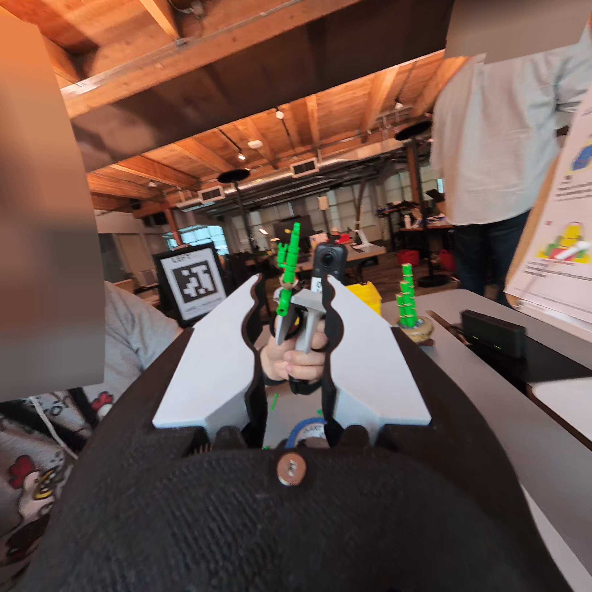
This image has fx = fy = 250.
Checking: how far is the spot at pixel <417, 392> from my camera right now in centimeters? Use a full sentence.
The z-distance from the camera to the spot at pixel <417, 392> is 6.9 cm.
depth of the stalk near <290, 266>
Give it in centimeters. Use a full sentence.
The camera depth at the stalk near <290, 266> is 18.3 cm.
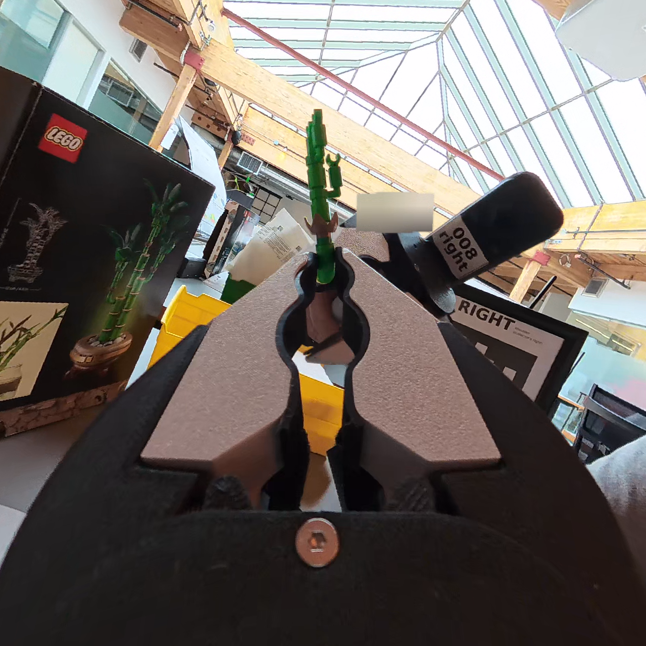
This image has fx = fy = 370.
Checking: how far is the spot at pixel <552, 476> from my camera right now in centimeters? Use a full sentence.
The z-distance from the camera to the spot at pixel <552, 476> is 6.4 cm.
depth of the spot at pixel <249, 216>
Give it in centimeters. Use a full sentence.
The camera depth at the spot at pixel <249, 216> is 121.3 cm.
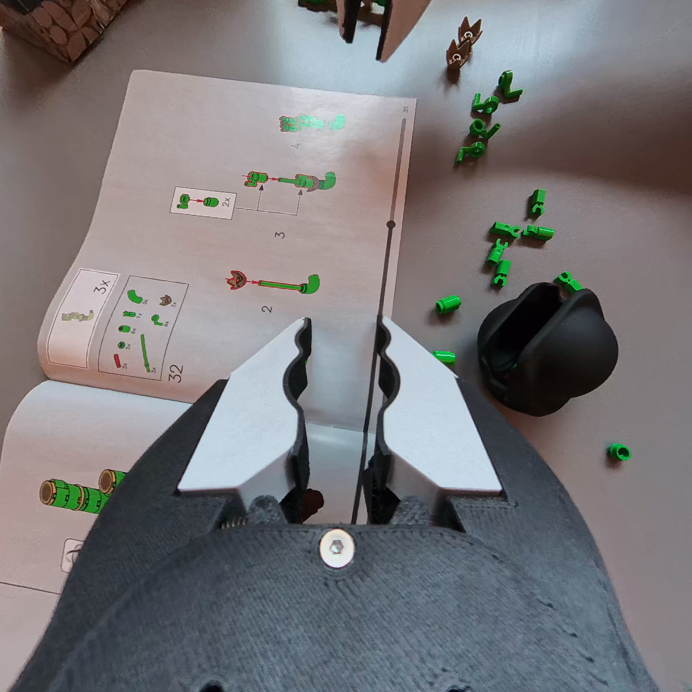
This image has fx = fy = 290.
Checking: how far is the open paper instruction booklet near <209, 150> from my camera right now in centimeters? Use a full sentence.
The z-distance from the camera to the open paper instruction booklet near <209, 150> is 17.1 cm.
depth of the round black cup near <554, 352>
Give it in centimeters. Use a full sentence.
The camera depth at the round black cup near <554, 352> is 10.8 cm.
